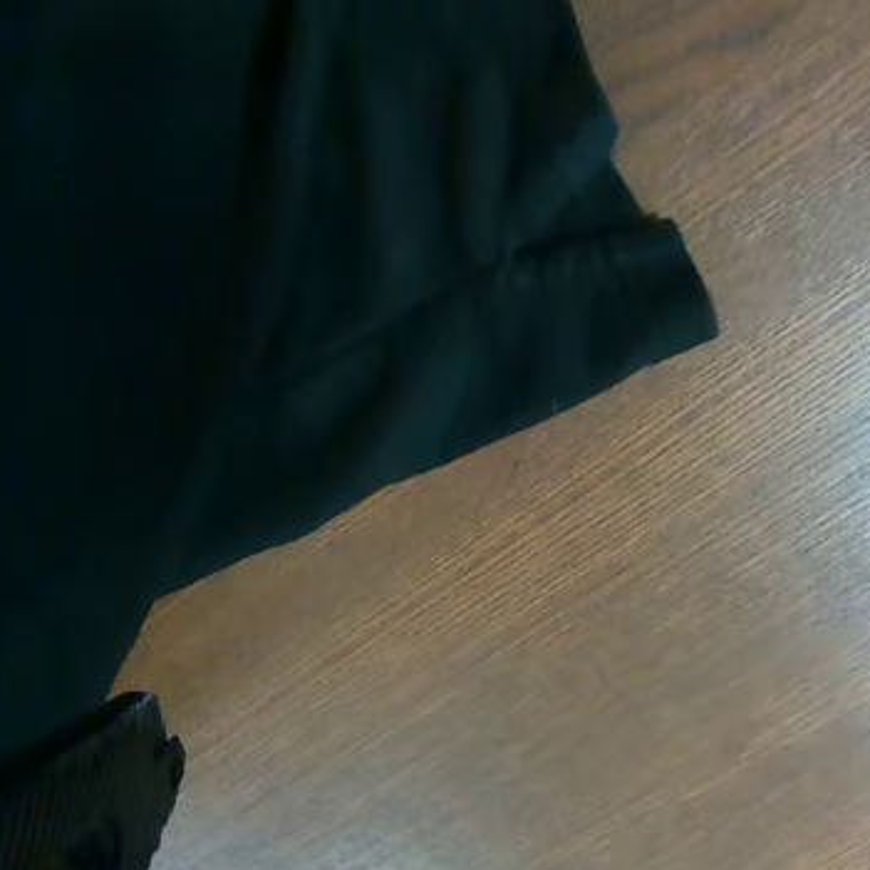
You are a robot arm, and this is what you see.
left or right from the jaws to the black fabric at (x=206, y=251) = Left.
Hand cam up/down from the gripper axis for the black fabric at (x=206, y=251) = Up.
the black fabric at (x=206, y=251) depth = 23 centimetres.
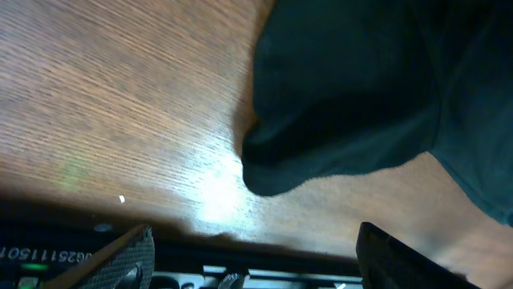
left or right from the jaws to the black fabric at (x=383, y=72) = Right.
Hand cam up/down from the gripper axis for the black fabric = Up.
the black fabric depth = 15 centimetres.
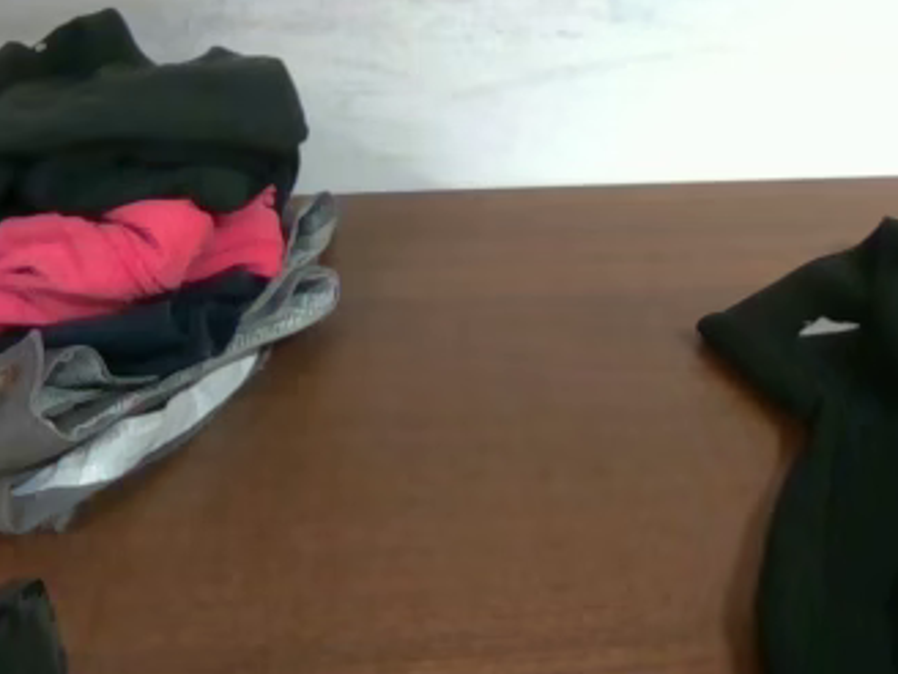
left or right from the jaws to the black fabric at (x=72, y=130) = Left.
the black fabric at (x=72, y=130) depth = 37 centimetres.
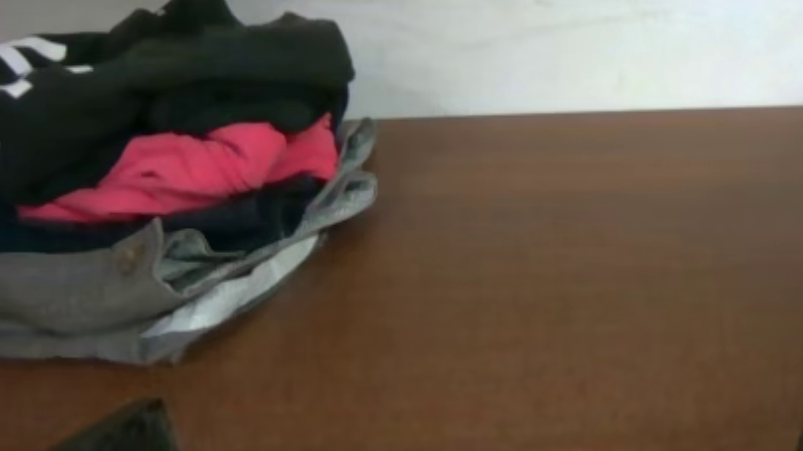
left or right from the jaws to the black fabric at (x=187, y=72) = Left.
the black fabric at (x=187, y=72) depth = 37 centimetres.
